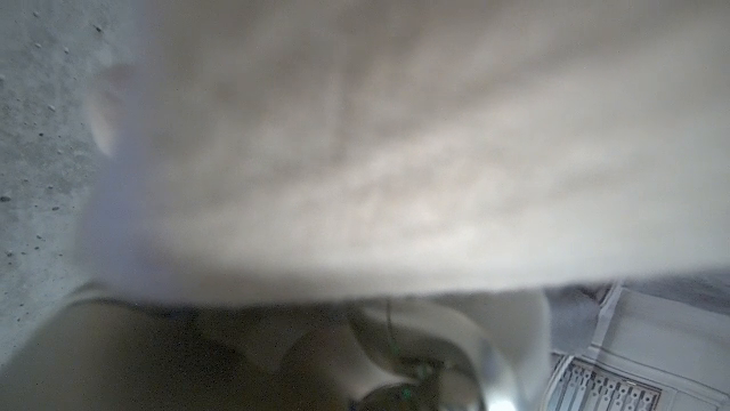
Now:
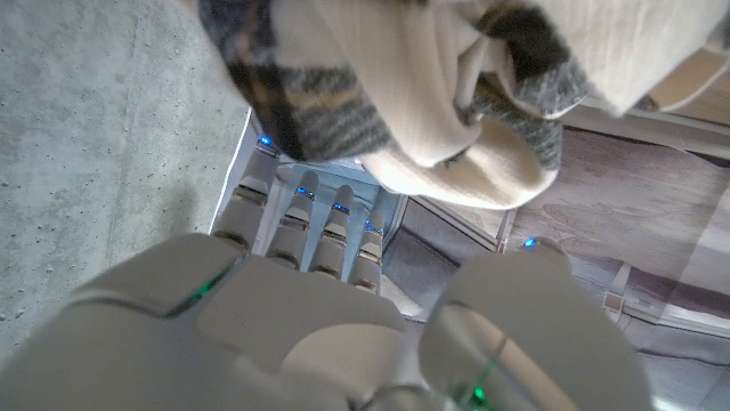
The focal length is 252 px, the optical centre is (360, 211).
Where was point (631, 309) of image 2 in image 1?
out of view
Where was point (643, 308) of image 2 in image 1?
out of view
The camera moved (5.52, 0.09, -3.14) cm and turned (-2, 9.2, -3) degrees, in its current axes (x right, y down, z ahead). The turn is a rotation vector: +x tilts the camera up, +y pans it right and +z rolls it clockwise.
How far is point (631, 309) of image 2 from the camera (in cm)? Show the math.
In image 1: out of view, so can't triangulate
Depth by eye ≈ 39.2 cm
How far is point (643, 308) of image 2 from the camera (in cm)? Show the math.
In image 1: out of view, so can't triangulate
Depth by eye ≈ 38.9 cm
